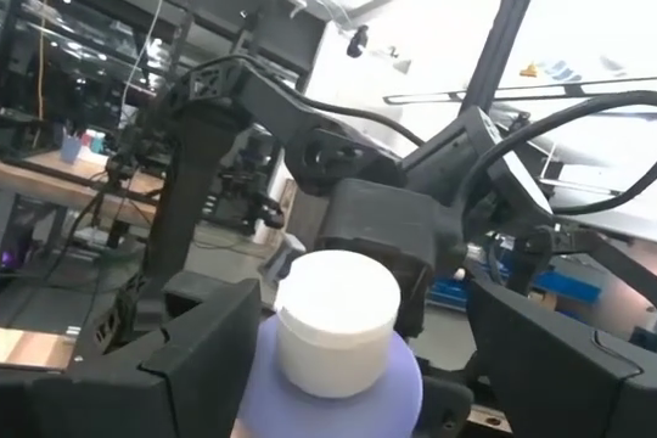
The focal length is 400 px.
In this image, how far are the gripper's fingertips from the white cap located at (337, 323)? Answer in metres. 0.028 metres
